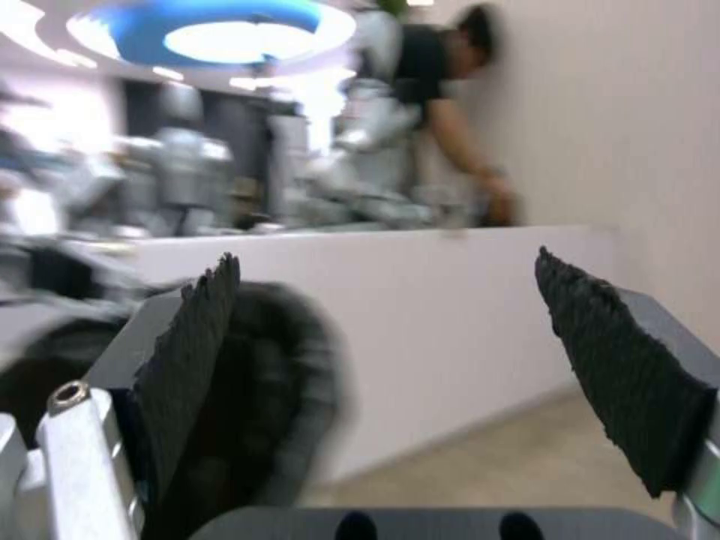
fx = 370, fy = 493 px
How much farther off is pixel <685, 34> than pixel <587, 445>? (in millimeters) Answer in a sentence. Depth difference is 224 mm.
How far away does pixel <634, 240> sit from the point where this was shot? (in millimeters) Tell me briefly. Somewhere near 1288 mm.
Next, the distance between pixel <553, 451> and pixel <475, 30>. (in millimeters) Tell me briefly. Looks like 1496 mm.
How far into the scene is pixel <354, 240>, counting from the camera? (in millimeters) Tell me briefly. 774 mm from the camera.
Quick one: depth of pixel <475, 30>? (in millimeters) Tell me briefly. Around 1762 mm.
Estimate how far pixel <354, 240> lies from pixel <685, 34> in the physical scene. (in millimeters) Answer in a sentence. The distance is about 1195 mm.
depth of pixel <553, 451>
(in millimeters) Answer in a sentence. It's 884 mm away.
